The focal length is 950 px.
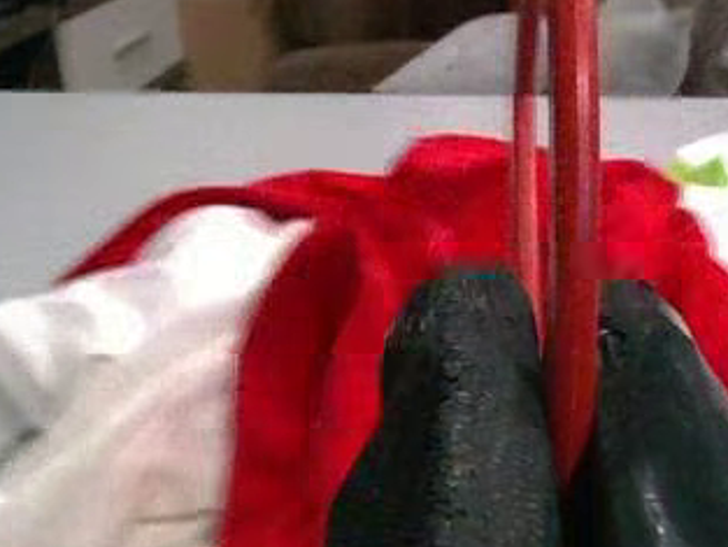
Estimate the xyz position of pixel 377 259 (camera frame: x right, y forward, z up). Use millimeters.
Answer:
(5, 293, 4)

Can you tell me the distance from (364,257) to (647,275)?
0.113m

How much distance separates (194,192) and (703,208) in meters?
0.256

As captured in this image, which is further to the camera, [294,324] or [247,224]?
[247,224]

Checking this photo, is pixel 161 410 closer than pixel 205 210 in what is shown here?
Yes

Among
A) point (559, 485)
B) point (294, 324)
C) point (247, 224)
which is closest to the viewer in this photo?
point (559, 485)

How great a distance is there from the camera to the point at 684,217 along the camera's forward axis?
36.5 centimetres

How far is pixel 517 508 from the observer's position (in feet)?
0.197

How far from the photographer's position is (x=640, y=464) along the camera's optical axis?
6.1cm

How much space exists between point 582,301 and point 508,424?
11 mm

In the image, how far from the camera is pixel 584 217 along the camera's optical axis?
0.223 ft

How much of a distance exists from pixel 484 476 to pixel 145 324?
0.992ft

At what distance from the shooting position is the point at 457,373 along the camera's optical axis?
0.069 metres

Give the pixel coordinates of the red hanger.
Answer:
[564, 36]

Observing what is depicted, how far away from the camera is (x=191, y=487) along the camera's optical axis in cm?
29.6

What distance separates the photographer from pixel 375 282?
0.945 ft

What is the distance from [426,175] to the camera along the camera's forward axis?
1.214ft

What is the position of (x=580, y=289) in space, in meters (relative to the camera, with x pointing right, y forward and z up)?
(0.016, 0.068, -0.001)
